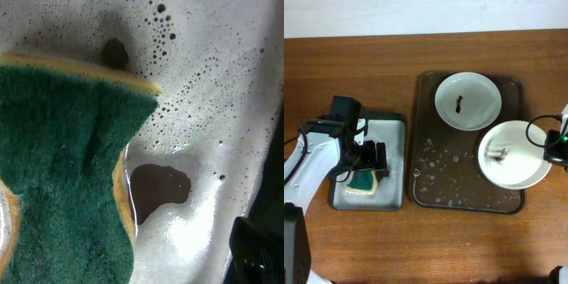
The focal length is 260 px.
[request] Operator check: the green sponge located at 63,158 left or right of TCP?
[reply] left
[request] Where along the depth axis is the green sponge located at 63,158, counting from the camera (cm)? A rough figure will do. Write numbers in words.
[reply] ten centimetres
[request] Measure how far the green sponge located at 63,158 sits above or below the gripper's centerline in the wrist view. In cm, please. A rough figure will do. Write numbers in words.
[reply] two centimetres up
